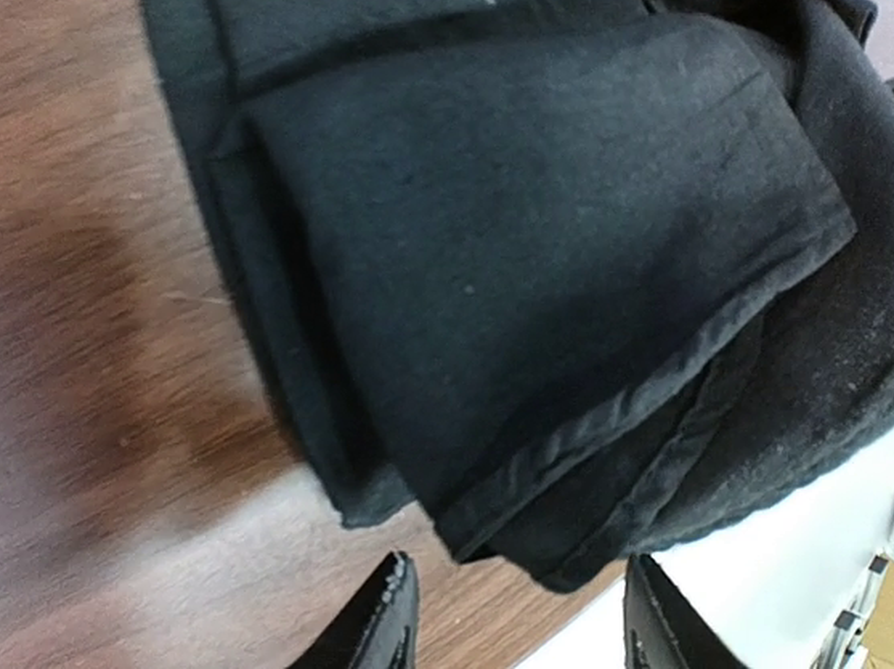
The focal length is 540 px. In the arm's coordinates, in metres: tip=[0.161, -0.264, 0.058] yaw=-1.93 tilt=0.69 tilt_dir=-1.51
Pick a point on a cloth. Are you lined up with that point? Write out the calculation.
Cloth: pixel (591, 243)
Going straight down, the gripper lands at: (520, 580)
Gap right in the image ≈ 0.015 m
Gap up in the image ≈ 0.062 m
Image right, in the arm's axes = (cos(yaw), sin(yaw)) = (cos(-1.93), sin(-1.93)) = (-0.352, -0.936)
Image up, in the arm's axes = (-sin(yaw), cos(yaw)) = (0.936, -0.352)
Move = gap right · image right + gap up · image up = 0.015 · (-0.352, -0.936) + 0.062 · (0.936, -0.352) = (0.053, -0.036) m
Goal = tip + move = (0.161, -0.264) + (0.053, -0.036) = (0.214, -0.300) m
Distance to move = √(0.053² + (-0.036)²) = 0.064 m
Lined up (within 0.02 m)? 0.064 ≥ 0.02, so no
